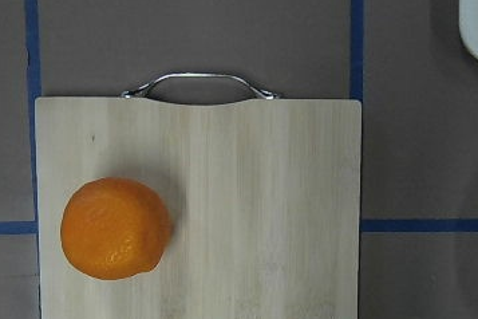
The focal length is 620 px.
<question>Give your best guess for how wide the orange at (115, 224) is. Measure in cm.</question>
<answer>7 centimeters</answer>
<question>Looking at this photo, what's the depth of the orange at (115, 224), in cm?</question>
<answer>38 centimeters</answer>
